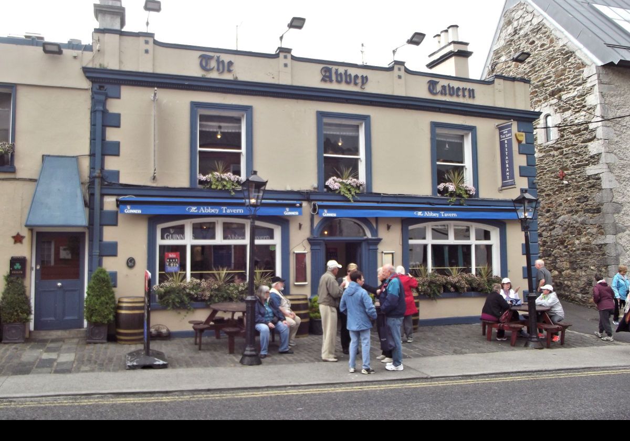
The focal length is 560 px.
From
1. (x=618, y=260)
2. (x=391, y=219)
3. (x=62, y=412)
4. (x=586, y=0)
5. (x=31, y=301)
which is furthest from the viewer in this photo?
(x=586, y=0)

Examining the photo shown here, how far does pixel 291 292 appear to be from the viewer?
1277 centimetres

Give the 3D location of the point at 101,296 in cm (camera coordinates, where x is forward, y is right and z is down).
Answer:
(1067, -408, 145)

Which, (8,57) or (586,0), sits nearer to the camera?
(8,57)

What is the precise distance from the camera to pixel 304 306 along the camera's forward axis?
38.7 ft

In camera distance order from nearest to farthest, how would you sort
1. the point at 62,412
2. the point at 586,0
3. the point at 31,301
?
the point at 62,412, the point at 31,301, the point at 586,0

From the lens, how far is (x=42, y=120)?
11461 mm

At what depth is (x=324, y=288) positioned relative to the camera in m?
9.79

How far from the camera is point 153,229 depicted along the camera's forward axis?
1180 centimetres

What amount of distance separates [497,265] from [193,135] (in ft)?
28.1

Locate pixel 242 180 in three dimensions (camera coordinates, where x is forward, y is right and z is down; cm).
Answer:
(1262, -164, -91)

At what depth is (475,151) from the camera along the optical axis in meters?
14.9

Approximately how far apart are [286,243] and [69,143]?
5.07m

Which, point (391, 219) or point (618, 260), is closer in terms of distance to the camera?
point (391, 219)

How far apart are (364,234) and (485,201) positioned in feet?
11.7

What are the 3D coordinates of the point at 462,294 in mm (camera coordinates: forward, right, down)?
(14227, 3742, 1888)

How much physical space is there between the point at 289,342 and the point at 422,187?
5712 mm

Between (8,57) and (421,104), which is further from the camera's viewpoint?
(421,104)

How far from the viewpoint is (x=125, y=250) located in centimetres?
1160

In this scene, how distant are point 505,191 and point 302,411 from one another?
10.6m

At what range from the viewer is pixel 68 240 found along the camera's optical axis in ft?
38.4

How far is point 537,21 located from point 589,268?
895 centimetres

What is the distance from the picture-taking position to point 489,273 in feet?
48.7
